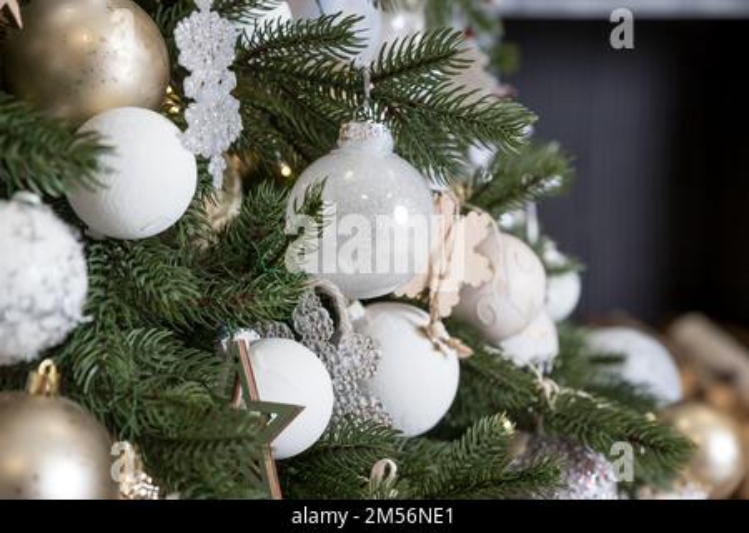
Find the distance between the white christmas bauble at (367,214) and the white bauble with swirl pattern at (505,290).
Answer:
About 20.3 cm
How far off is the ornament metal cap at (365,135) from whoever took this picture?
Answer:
About 89.2 cm
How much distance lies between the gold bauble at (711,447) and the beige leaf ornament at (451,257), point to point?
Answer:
About 43.6 cm
